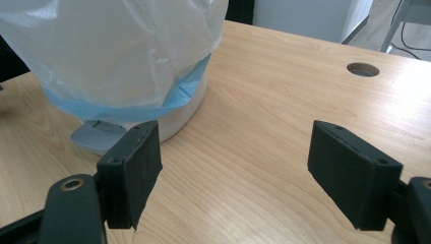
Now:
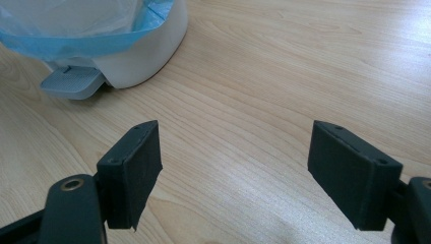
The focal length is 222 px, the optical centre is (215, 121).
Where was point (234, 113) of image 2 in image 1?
[245, 184]
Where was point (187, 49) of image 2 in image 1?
[203, 113]
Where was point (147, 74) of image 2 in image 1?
[167, 136]
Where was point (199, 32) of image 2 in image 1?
[214, 96]
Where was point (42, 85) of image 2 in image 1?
[72, 137]
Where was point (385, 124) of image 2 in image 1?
hidden
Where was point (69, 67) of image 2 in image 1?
[98, 121]
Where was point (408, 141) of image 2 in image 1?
hidden
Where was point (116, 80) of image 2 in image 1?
hidden
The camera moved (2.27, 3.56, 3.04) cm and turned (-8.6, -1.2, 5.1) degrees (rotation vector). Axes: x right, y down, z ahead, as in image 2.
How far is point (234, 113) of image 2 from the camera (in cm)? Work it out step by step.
In image 1: (245, 184)
Lens distortion: small
Without the rotation = (245, 184) rotated by (8.6, 1.2, -5.1) degrees = (253, 146)
Disparity in y = 146 - 113 = 33 px
Pixels from centre = 146 - 121 = 25 px
Depth = (focal length * move down - pixels from centre * move ahead) / disparity = (222 * 3.56 - 25 * 3.04) / 33 = (790.32 - 76) / 33 = 714.32 / 33 = 21.6 cm
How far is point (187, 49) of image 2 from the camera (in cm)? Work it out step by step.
In image 1: (203, 113)
Lens distortion: small
Without the rotation = (203, 113) rotated by (8.6, 1.2, -5.1) degrees = (205, 80)
Disparity in y = 80 - 49 = 31 px
Pixels from centre = 80 - 121 = -41 px
Depth = (focal length * move down - pixels from centre * move ahead) / disparity = (222 * 3.56 - (-41) * 3.04) / 31 = (790.32 - (-124.64)) / 31 = 914.96 / 31 = 29.5 cm
